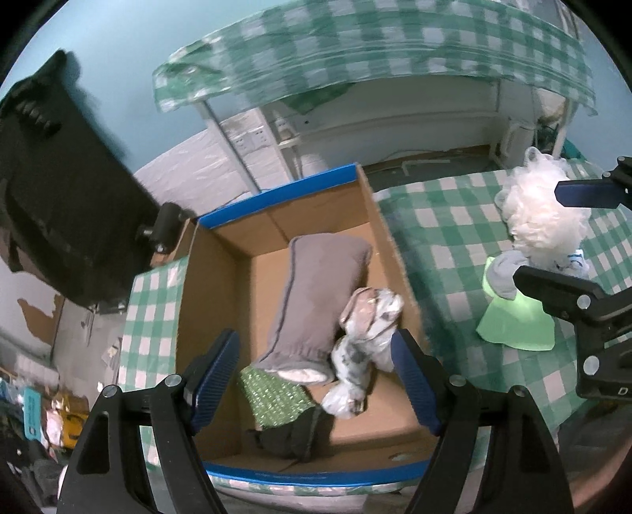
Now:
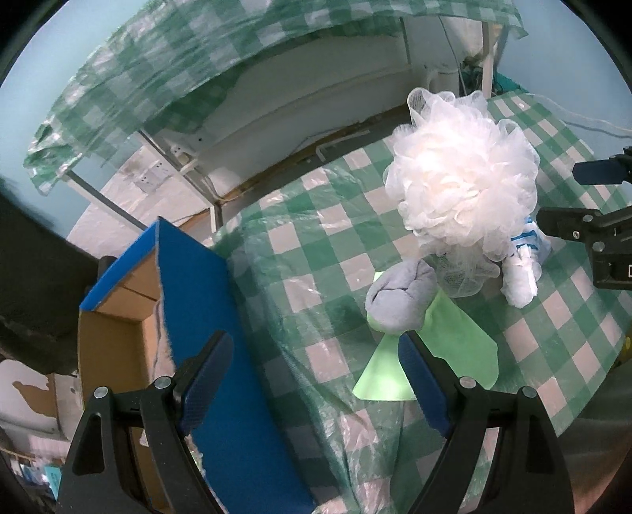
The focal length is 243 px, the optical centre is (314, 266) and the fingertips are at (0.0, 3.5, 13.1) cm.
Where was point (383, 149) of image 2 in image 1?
[494, 178]
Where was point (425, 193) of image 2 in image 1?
[529, 212]
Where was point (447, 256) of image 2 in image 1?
[531, 258]
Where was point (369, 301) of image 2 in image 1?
[487, 273]
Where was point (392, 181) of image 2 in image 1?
[511, 199]
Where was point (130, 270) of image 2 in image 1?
[293, 199]
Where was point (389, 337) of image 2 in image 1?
[498, 300]
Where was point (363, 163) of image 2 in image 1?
[480, 184]
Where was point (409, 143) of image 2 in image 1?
[525, 179]
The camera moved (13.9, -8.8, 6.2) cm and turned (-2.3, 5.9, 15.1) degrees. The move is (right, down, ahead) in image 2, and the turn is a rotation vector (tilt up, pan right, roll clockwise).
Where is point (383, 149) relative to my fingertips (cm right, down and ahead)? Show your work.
In image 1: (494, 178)
Lens distortion: too large to triangulate
Depth by eye ~ 27.8 cm
Right of the camera ~ 8.9 cm
Down from the camera ~ -15.0 cm
Offset = (right, down, depth) - fingertips = (8.9, -15.0, 27.8) - (0.0, 3.5, 13.1) = (8.9, -18.5, 14.7) cm
Between the fingers? no
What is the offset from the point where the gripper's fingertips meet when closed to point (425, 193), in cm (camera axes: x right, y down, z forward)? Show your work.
In image 1: (529, 212)
Lens distortion: too large to triangulate
Depth by eye ~ 16.8 cm
Right of the camera ~ 8.6 cm
Down from the camera ~ -5.6 cm
Offset = (right, down, depth) - fingertips = (8.6, -5.6, 16.8) - (0.0, 3.5, 13.1) = (8.6, -9.1, 3.7) cm
Between the fingers? no
